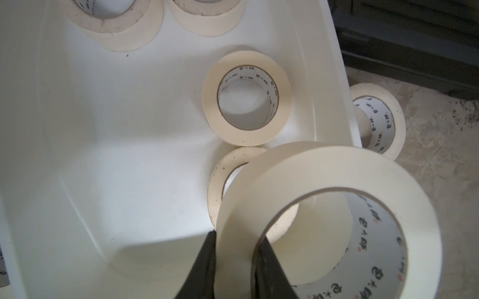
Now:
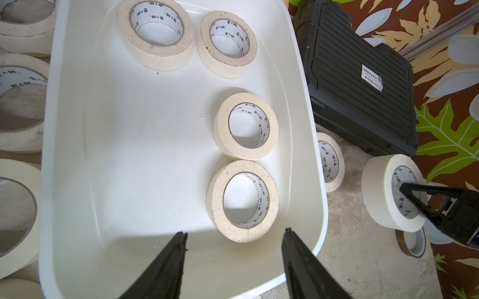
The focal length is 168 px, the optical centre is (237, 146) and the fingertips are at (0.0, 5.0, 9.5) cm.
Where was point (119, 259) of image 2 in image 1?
[126, 269]
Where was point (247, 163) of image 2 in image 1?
[250, 150]
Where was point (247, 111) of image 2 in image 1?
[248, 77]
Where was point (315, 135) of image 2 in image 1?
[346, 89]
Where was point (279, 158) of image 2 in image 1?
[299, 133]
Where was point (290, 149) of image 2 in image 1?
[311, 118]
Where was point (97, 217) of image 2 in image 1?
[91, 232]
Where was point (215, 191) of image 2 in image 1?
[211, 193]
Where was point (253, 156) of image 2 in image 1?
[257, 140]
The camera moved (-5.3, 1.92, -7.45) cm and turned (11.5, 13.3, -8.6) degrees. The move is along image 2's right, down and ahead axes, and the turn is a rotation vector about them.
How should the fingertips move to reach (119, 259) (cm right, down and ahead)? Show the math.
Same point in image 1: (126, 269)
Lens distortion: small
With the camera's turn undone = (126, 269) rotated by (-11.5, -13.3, 8.6) degrees = (-11, 345)
Disparity in x = -11 − 119 = -130 px
Pixels from centre = -11 − 237 = -248 px
Depth = (focal length × move right − pixels from centre × move ahead) / disparity = (168 × (-5.3) − (-248) × (-7.45)) / (-130) = (-890.4 − 1847.6) / (-130) = -2738 / (-130) = 21.1 cm
Right of the camera ≈ -14.8 cm
Down from the camera ≈ 13.3 cm
From the fingertips = (right, down, depth) − fingertips = (-14.8, 13.3, 21.1) − (0.0, 5.0, 9.5) = (-14.8, 8.3, 11.6) cm
Is that point where the fingertips would close? no
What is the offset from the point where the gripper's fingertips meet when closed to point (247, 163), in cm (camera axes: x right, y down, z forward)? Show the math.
Same point in image 1: (250, 150)
Lens distortion: small
With the camera's turn undone = (250, 150) rotated by (-11.5, -13.3, 8.6) degrees = (207, 184)
Disparity in x = 207 − 247 = -40 px
Pixels from centre = 207 − 237 = -30 px
Depth = (focal length × move right − pixels from centre × move ahead) / disparity = (168 × (-5.3) − (-30) × (-7.45)) / (-40) = (-890.4 − 223.5) / (-40) = -1113.9 / (-40) = 27.8 cm
Right of the camera ≈ 1.7 cm
Down from the camera ≈ 2.6 cm
From the fingertips = (right, down, depth) − fingertips = (1.7, 2.6, 27.8) − (0.0, 5.0, 9.5) = (1.7, -2.4, 18.3) cm
Is that point where the fingertips would close? no
